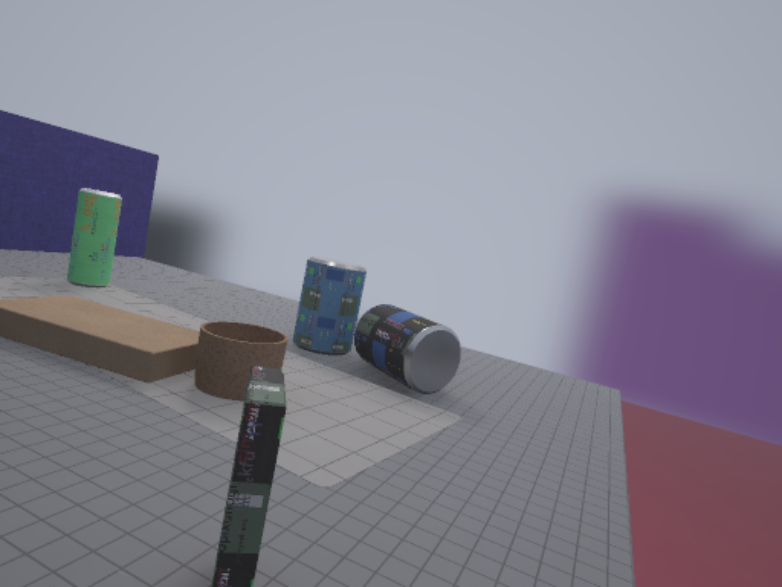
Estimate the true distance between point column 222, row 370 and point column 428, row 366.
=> 21 centimeters
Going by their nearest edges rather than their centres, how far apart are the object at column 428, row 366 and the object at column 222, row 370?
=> 12 centimeters
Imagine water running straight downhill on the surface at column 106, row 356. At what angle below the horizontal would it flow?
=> 90 deg
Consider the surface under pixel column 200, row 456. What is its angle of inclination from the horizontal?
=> 0 deg
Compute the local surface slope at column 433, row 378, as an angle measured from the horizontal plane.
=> 90 deg
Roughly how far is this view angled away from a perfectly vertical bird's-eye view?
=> 84 deg
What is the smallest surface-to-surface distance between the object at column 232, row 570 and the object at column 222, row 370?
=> 20 centimeters
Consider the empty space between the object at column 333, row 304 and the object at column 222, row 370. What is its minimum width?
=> 14 centimeters
